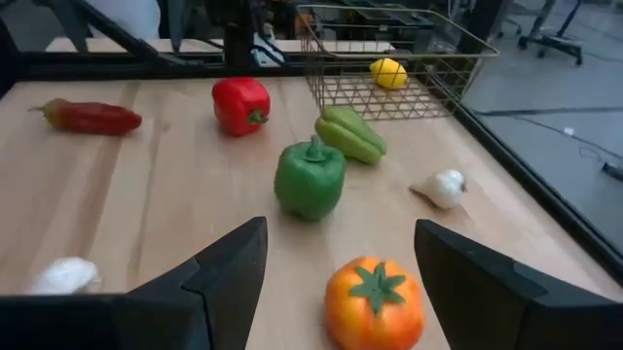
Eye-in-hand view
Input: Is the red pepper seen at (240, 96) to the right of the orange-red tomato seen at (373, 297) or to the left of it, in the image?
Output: left
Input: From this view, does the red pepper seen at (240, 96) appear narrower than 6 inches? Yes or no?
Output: Yes
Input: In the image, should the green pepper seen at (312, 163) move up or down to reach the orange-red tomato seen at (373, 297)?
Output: down
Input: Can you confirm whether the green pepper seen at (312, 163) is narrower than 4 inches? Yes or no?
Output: Yes
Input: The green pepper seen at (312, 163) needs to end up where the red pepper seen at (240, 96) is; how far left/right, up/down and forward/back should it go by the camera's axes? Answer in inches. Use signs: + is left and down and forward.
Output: (3.8, -3.7, 4.1)
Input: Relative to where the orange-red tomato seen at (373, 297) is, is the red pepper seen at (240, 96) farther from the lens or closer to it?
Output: farther
